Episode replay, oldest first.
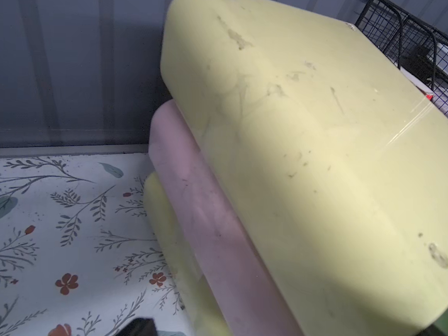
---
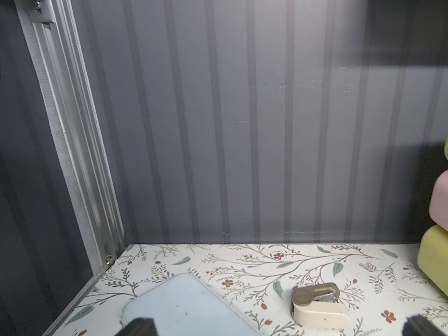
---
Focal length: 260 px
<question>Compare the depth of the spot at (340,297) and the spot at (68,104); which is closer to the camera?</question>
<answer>The spot at (340,297).</answer>
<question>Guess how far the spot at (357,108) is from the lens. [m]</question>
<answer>0.382 m.</answer>
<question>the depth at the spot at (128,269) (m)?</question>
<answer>0.424 m.</answer>
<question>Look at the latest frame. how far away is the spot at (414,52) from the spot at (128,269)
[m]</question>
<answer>0.525 m.</answer>
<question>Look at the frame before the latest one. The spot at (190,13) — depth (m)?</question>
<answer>0.149 m.</answer>
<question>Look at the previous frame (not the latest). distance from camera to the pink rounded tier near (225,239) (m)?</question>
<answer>0.161 m.</answer>
